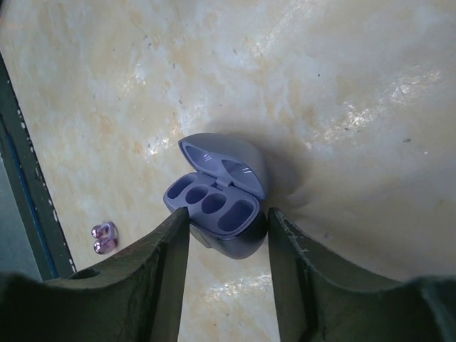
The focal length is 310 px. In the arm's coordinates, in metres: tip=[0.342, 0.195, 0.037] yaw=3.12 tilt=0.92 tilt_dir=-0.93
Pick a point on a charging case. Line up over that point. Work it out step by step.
Charging case: pixel (221, 192)
Going straight down, the gripper lands at: (229, 215)
Error right in the picture ≈ -0.004 m
Error up in the picture ≈ 0.011 m
Picture right, in the arm's axes = (cos(yaw), sin(yaw)) = (cos(3.12), sin(3.12)) = (-1.000, 0.022)
Picture up, in the arm's axes = (-sin(yaw), cos(yaw)) = (-0.022, -1.000)
Move = error right × picture right + error up × picture up = -0.004 × (-1.000, 0.022) + 0.011 × (-0.022, -1.000) = (0.004, -0.011) m
Goal = tip + move = (0.342, 0.195) + (0.004, -0.011) = (0.346, 0.184) m
Length of the move = √(0.004² + (-0.011)²) = 0.012 m
Already lined up (within 0.02 m)? 0.012 < 0.02, so yes
